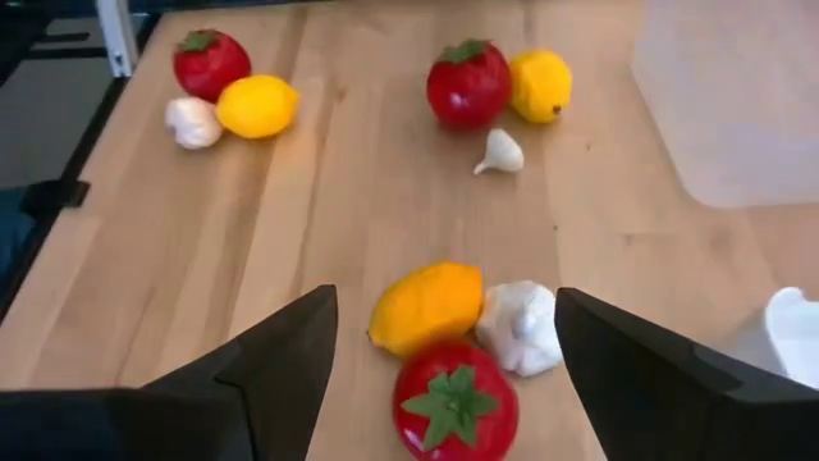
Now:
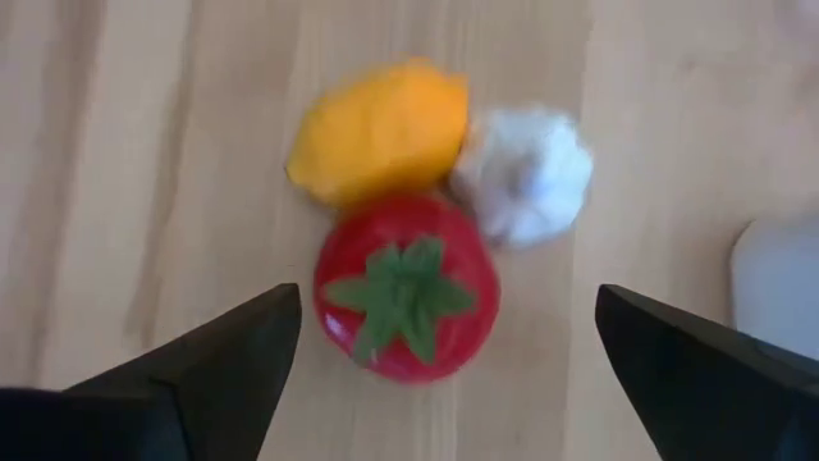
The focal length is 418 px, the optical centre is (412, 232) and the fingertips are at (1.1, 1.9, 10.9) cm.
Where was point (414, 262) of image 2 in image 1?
[457, 383]
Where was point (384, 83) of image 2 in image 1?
[429, 277]
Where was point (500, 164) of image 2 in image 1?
[506, 317]
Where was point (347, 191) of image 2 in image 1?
[409, 344]
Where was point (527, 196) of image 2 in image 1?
[527, 335]
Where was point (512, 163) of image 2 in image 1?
[513, 314]
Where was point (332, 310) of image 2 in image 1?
[408, 422]
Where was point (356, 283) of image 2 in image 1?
[422, 400]
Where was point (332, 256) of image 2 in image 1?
[405, 385]
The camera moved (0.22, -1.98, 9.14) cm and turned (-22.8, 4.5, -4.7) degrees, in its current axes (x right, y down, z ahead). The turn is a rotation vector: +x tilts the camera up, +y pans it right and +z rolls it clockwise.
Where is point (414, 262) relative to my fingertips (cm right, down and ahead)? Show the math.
In image 1: (457, 383)
Lens distortion: small
With the camera's turn undone = (457, 383) rotated by (22.8, -4.5, 4.7) degrees = (417, 212)
Shift in y = 212 - 262 = -50 px
Pixels from centre = 212 - 232 = -20 px
Depth = (focal length × move down - pixels from centre × move ahead) / shift = (418 × (-1.98) - (-20) × 9.14) / (-50) = (-827.64 - (-182.8)) / (-50) = -644.84 / (-50) = 12.9 cm
Right of the camera = (x - centre x) × depth / focal length = (414 - 412) × 12.9 / 418 = 0.1 cm
Down from the camera = (y - centre y) × depth / focal length = (262 - 232) × 12.9 / 418 = 0.9 cm
Offset = (right, down, depth) - fingertips = (0.1, 0.9, 12.9) - (1.1, 1.9, 10.9) = (-1.0, -1.0, 2.0) cm
Between the fingers? no
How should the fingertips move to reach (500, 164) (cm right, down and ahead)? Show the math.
In image 1: (506, 317)
Lens distortion: small
With the camera's turn undone = (506, 317) rotated by (22.8, -4.5, 4.7) degrees = (471, 155)
Shift in x = 471 - 500 = -29 px
Pixels from centre = 471 - 412 = 59 px
Depth = (focal length × move right - pixels from centre × move ahead) / shift = (418 × 0.22 - 59 × 9.14) / (-29) = (91.96 - 539.26) / (-29) = -447.3 / (-29) = 15.4 cm
Right of the camera = (x - centre x) × depth / focal length = (500 - 412) × 15.4 / 418 = 3.2 cm
Down from the camera = (y - centre y) × depth / focal length = (164 - 232) × 15.4 / 418 = -2.5 cm
Offset = (right, down, depth) - fingertips = (3.2, -2.5, 15.4) - (1.1, 1.9, 10.9) = (2.1, -4.4, 4.5) cm
Between the fingers? no
